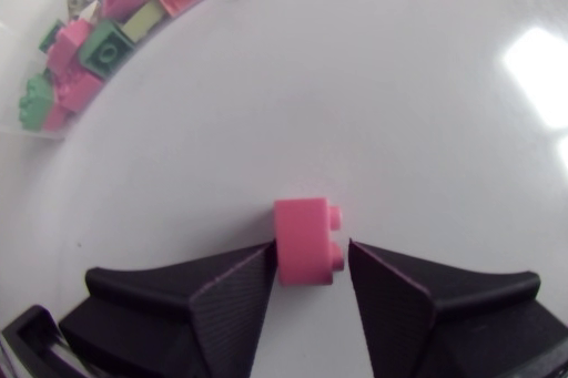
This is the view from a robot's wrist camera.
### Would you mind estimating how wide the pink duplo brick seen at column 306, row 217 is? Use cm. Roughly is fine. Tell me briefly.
The true width of the pink duplo brick seen at column 306, row 217 is 2 cm.

